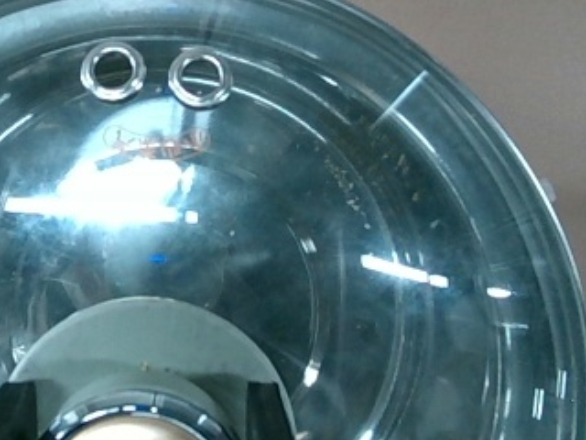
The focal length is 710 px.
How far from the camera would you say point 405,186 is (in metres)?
0.202

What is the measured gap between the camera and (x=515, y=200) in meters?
0.198

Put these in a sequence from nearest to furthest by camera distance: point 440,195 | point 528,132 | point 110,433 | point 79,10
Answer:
point 110,433 < point 79,10 < point 440,195 < point 528,132

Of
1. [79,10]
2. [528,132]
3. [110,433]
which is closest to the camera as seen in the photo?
[110,433]

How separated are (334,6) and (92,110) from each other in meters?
0.069

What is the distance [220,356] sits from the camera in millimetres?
160

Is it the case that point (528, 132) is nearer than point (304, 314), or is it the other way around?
point (304, 314)

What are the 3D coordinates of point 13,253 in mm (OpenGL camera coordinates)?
(-77, -10, -189)

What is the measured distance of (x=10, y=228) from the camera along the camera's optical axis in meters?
0.188

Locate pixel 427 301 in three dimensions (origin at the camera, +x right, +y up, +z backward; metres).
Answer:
(0.037, -0.022, -0.210)

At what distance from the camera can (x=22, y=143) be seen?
183 mm

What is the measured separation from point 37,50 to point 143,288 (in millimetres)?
70

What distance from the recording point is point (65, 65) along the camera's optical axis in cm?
17.8

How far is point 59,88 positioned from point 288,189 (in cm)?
6.9

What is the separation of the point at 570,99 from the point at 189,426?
0.274 m

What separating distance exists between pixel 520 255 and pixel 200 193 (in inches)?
3.45

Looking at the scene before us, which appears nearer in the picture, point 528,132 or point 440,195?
point 440,195

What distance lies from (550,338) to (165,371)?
109 millimetres

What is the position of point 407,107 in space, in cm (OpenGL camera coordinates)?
(3.0, 3.0, -19.2)

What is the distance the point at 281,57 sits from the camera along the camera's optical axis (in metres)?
0.186

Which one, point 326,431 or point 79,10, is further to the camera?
point 326,431

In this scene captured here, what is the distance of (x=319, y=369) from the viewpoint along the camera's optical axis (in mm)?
210

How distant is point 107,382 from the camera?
143 millimetres
